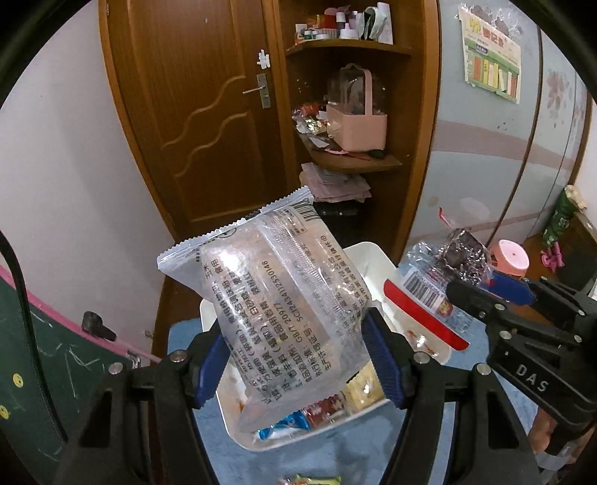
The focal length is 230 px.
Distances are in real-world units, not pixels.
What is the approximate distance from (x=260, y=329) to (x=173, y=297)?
138.9cm

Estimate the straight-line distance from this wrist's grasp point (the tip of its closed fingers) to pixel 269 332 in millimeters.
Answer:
40

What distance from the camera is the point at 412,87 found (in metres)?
0.486

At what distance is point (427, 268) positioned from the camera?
0.142 metres

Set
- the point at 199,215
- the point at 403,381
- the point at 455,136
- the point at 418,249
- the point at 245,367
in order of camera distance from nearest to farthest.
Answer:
the point at 403,381 < the point at 245,367 < the point at 418,249 < the point at 455,136 < the point at 199,215

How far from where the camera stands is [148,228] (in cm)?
114.3

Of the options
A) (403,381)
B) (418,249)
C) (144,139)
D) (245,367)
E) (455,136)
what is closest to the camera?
(403,381)

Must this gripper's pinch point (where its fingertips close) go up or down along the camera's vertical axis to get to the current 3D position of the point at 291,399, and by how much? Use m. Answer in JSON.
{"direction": "down", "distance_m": 0.034}

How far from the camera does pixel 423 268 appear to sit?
142 millimetres

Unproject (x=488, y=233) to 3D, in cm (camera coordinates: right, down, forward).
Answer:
(115.6, -12.2, 102.4)

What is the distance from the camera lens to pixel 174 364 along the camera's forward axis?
6.7 centimetres

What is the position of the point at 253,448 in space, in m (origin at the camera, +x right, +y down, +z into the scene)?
(-0.053, 0.241, 0.202)

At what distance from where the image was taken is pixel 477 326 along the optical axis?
1.087 ft

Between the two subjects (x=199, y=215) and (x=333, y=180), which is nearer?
(x=333, y=180)

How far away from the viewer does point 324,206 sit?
1.052 metres

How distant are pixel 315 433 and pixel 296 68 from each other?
1.272 m

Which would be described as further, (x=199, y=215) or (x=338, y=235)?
(x=199, y=215)

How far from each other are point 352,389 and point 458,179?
876 mm

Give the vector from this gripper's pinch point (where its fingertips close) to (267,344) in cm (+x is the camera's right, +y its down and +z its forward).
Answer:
(-1.2, 0.3, -4.0)

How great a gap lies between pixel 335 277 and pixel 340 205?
982mm

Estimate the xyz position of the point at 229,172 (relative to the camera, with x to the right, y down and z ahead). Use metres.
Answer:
(-0.387, -0.468, 1.232)

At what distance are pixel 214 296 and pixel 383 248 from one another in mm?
1023

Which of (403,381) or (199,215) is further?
(199,215)

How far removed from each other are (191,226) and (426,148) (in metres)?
1.421

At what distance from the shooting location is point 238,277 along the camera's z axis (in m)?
0.098

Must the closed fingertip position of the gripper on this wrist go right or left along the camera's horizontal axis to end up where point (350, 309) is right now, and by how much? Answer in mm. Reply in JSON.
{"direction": "right", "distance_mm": 25}

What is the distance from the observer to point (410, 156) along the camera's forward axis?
2.099ft
